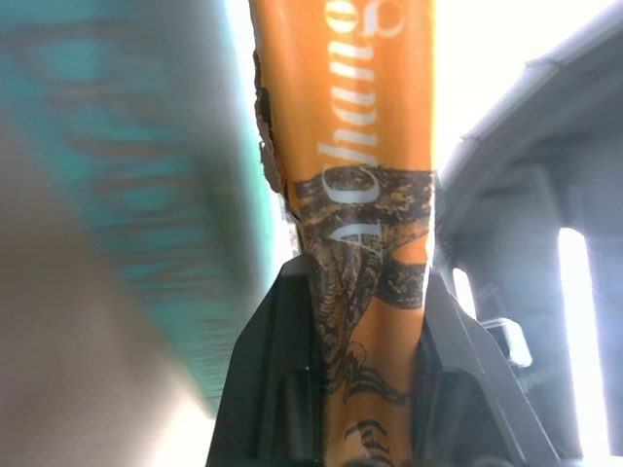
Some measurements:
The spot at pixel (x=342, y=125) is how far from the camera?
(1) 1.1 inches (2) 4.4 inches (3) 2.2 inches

(3)

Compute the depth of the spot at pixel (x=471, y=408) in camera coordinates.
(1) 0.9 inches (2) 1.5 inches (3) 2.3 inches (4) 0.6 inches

(3)

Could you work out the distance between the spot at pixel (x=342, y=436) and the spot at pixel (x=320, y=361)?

0.6 inches

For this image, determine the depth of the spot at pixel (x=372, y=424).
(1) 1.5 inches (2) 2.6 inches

(2)

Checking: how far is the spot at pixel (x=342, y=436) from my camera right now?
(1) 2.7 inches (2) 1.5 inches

(1)

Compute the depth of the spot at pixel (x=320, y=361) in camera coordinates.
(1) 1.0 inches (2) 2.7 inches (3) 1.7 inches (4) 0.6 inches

(2)

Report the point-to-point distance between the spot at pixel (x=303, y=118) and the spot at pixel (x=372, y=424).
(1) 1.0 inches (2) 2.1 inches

(2)

